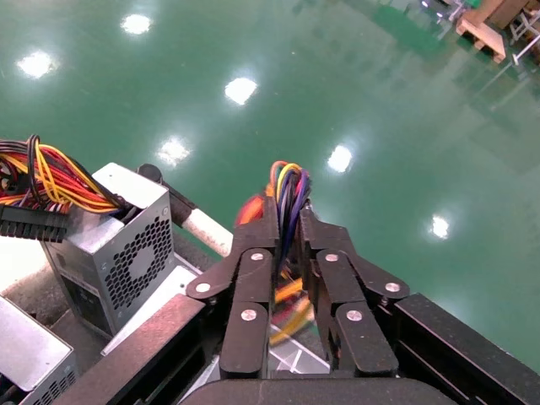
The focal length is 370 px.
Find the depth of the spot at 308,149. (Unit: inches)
Somewhere near 81.1 in.
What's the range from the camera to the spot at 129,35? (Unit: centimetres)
Around 202.8 cm.
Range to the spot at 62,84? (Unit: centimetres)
164.1 cm or so.
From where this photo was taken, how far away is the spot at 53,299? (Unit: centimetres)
Estimated at 32.8 cm.
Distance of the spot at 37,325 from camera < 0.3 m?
Yep
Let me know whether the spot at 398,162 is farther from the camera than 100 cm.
Yep
